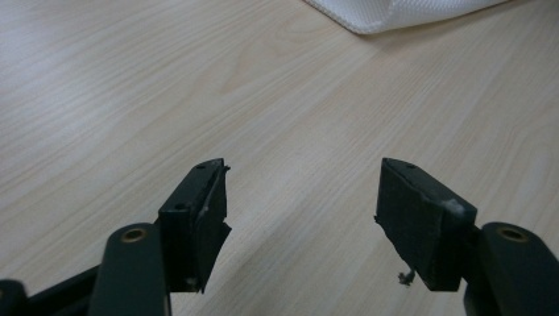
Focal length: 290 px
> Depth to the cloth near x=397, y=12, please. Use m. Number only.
0.233
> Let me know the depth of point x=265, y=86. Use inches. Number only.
7.8
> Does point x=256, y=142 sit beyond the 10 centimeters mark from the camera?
yes
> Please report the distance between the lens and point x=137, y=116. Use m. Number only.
0.177
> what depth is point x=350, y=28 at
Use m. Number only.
0.242
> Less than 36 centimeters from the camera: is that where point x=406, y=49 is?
yes
